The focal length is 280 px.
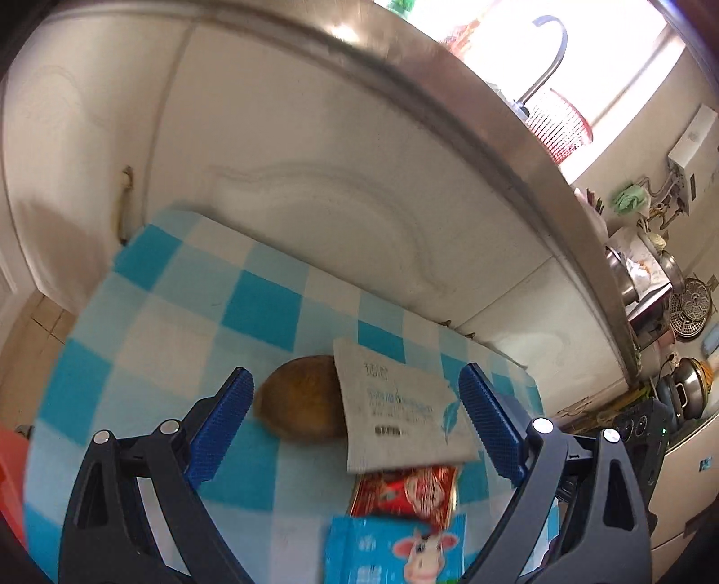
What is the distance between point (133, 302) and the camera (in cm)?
13.8

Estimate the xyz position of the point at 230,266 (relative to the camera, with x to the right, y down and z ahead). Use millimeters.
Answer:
(-100, -22, 205)

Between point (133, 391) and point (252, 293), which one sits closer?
point (133, 391)

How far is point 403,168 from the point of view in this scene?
0.652 ft

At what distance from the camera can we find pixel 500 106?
0.439 feet

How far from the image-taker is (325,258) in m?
0.268

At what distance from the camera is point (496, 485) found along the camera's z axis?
0.719 ft

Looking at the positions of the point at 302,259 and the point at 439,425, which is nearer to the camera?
the point at 439,425

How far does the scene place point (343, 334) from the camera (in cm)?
23.2

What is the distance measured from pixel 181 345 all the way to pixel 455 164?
0.237 meters

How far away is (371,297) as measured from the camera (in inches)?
11.17

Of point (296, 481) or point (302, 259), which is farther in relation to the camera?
point (302, 259)

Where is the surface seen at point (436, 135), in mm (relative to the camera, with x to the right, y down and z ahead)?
(61, -119, 176)

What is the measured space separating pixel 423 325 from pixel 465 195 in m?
0.153

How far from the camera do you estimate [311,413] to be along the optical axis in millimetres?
152

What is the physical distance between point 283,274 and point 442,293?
0.575 ft

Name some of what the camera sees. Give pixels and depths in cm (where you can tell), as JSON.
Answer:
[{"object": "glossy blue packet", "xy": [396, 553]}, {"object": "soft cloth", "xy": [157, 323], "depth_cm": 14.3}, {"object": "shiny crinkled red wrapper", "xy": [405, 490], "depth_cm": 14.6}]

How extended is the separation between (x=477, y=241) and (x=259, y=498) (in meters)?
0.273
